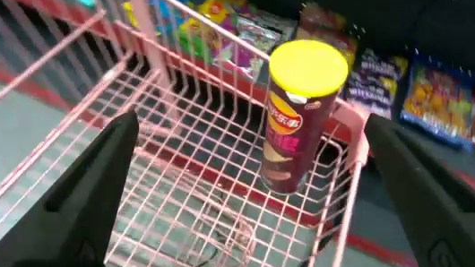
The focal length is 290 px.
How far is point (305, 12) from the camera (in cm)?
73.0
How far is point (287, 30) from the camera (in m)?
0.718
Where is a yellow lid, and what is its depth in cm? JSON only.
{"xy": [308, 64], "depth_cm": 26.2}
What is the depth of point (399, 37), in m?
0.712
